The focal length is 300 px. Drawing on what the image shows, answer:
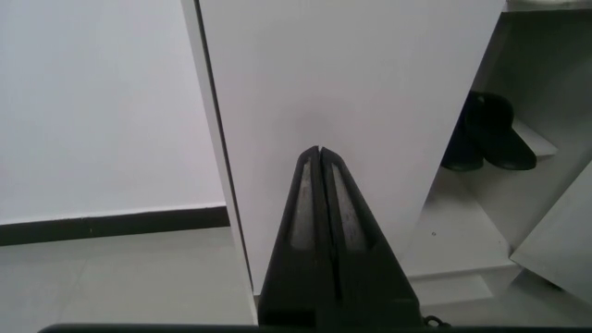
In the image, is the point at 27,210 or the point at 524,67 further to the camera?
the point at 27,210

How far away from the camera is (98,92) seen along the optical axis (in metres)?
0.49

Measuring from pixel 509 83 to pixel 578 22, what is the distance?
0.12 m

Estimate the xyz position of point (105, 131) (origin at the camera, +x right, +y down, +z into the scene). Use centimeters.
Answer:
(-33.7, -7.0, 53.6)

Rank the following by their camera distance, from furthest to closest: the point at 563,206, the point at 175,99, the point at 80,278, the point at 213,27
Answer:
1. the point at 80,278
2. the point at 175,99
3. the point at 563,206
4. the point at 213,27

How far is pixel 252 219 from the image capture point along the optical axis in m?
0.33

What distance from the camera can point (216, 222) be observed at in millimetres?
700

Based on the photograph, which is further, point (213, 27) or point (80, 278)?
point (80, 278)

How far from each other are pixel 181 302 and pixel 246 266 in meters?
0.29

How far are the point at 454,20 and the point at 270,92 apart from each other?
146mm

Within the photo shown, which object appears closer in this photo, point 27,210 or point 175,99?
point 175,99

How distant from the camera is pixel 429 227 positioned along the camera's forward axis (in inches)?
22.10

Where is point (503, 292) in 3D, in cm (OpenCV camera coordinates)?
(39.0, 22.7, 56.0)

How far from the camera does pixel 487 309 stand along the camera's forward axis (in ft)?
1.91

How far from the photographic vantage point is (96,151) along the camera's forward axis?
0.56m

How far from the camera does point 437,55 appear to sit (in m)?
0.24

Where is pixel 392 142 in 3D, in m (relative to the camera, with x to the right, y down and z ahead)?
(0.094, -0.027, 0.290)

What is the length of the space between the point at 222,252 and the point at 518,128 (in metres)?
0.60

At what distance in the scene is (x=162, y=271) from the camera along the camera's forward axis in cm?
63.4

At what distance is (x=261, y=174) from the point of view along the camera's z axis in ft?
0.95

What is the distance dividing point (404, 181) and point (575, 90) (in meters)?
0.28

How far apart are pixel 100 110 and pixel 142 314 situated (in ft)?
1.26

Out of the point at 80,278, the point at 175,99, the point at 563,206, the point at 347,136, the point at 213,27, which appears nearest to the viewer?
the point at 213,27
